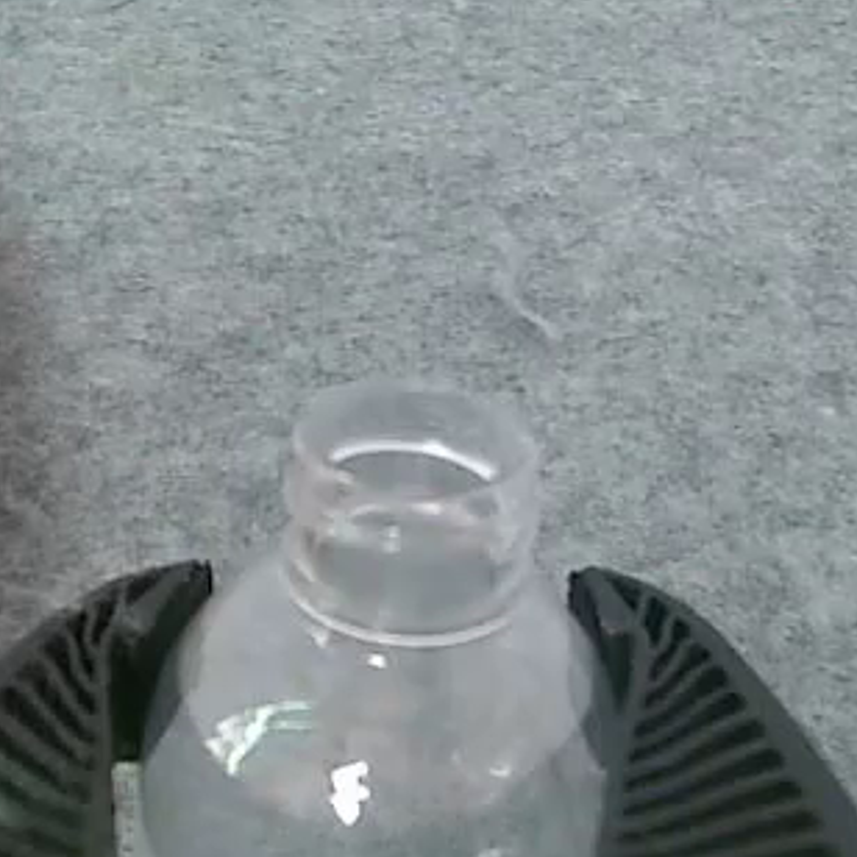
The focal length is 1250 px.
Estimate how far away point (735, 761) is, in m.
0.095
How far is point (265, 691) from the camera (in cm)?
10.7
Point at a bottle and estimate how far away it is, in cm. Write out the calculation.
Pixel: (368, 788)
Opposite edges: (157, 692), (599, 692)
Apparent size = 599 − 157 = 442 px
Physical size ≈ 3.9 cm
Distance = focal length × physical size / apparent size = 1250 × 3.9 / 442 = 11.0 cm
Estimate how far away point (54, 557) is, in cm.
27.8
